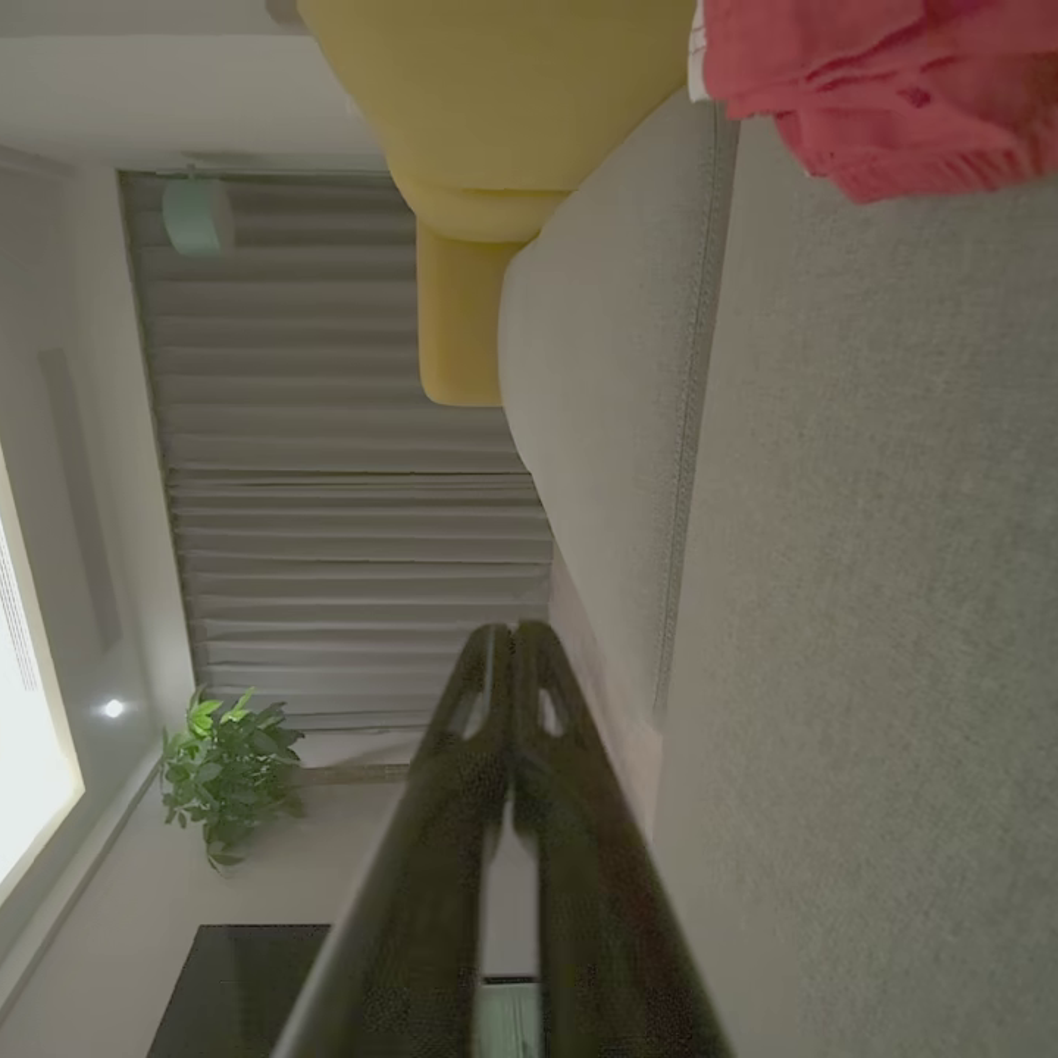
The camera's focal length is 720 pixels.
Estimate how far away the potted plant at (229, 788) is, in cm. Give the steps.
Real size ≈ 75.0 cm
Edges: (229, 703), (229, 866)
Size in the image = 866 − 703 = 163 px
Depth = focal length × real size ÷ size in the image = 720 × 75.0 ÷ 163 = 331.3 cm
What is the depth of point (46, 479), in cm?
323.5
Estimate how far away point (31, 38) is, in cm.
149.2
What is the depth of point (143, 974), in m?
2.731
